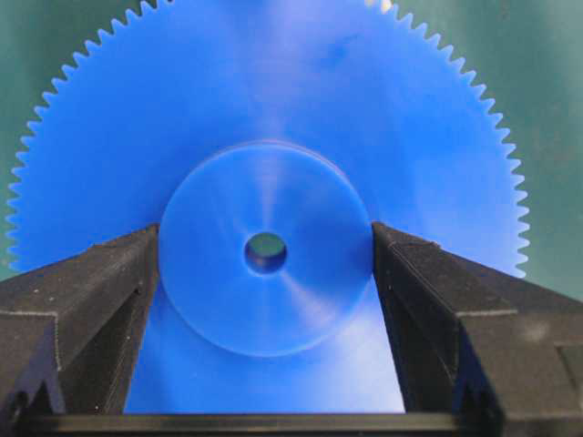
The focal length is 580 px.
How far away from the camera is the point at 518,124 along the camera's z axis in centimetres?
22.6

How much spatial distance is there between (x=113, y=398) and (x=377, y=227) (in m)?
0.077

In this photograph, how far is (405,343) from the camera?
133 mm

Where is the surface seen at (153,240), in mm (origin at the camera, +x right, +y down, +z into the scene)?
(-34, 7, 153)

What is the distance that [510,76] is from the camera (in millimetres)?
223

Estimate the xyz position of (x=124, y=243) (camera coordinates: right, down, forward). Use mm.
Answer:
(-39, 7, 143)

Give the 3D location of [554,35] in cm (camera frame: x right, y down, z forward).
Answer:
(10.3, -6.8, 21.8)

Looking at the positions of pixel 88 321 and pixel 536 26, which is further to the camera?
pixel 536 26

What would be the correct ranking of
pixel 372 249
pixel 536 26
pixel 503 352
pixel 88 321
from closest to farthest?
pixel 503 352
pixel 88 321
pixel 372 249
pixel 536 26

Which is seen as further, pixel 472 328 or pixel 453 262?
pixel 453 262

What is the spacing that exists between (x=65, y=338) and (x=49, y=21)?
0.183m

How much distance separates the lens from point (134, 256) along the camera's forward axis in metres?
0.139

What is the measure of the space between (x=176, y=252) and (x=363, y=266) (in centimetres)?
5.3

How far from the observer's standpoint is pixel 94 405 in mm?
124

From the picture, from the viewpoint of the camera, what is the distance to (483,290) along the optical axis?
0.343ft

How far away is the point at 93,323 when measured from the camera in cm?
11.8

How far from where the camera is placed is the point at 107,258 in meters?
0.131

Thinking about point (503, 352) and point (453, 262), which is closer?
point (503, 352)

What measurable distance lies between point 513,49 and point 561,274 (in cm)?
9.3

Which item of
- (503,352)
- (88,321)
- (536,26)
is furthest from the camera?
(536,26)

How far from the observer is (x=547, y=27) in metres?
0.217

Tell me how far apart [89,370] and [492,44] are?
18.4 centimetres

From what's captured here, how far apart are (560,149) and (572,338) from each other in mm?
158
